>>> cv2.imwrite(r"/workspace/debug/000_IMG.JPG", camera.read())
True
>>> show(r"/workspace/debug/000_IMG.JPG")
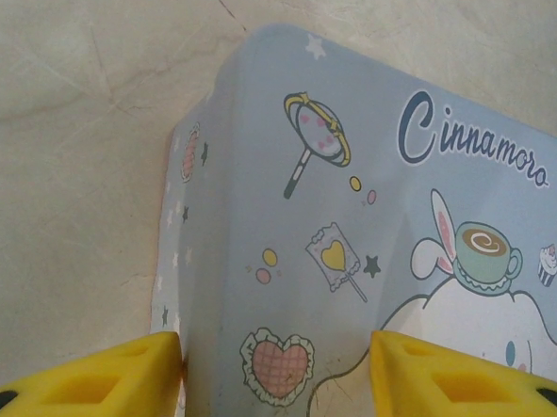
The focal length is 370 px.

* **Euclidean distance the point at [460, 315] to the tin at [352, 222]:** 5.1 cm
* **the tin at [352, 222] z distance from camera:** 9.2 cm
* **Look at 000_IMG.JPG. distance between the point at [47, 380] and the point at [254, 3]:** 16.9 cm
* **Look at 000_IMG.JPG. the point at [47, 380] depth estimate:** 6.6 cm
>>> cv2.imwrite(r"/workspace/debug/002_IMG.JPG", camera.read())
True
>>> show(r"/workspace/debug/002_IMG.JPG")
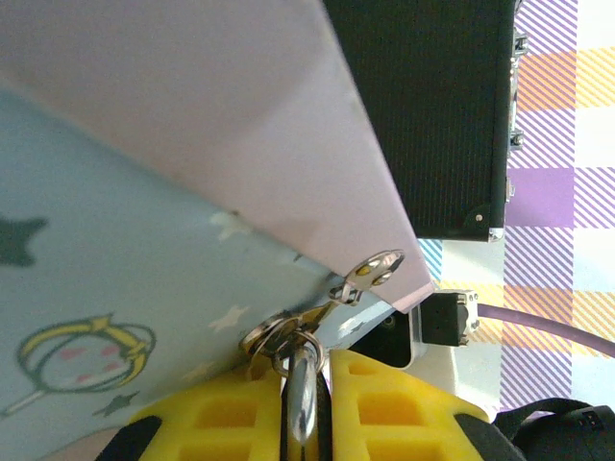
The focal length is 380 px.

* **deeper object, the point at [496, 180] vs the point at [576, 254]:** the point at [576, 254]
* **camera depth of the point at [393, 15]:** 38.9 cm
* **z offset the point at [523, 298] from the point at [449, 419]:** 48.2 cm
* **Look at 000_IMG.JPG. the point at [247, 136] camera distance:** 7.9 cm
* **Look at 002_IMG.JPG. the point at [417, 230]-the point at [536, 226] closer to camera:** the point at [417, 230]
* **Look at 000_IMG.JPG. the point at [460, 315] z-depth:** 11.2 cm
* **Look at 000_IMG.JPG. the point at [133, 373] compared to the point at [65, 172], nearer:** the point at [133, 373]
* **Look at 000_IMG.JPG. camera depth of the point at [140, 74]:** 14.2 cm
